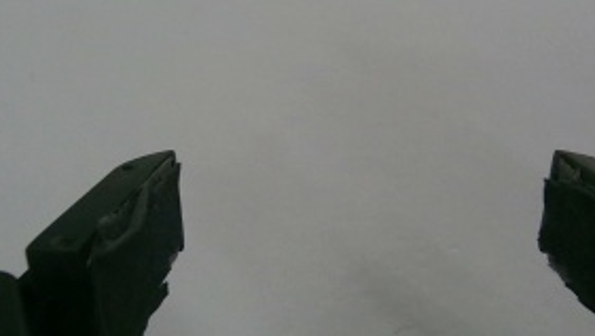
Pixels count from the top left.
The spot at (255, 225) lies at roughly 17.5cm from the camera.
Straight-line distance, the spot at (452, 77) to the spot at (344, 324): 11.3cm.
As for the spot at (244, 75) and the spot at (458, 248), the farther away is the spot at (244, 75).
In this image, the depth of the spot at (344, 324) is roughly 15.5cm.
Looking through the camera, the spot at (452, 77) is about 19.6cm away.
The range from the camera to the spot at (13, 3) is 24.8cm.
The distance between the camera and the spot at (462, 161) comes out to 17.7cm.
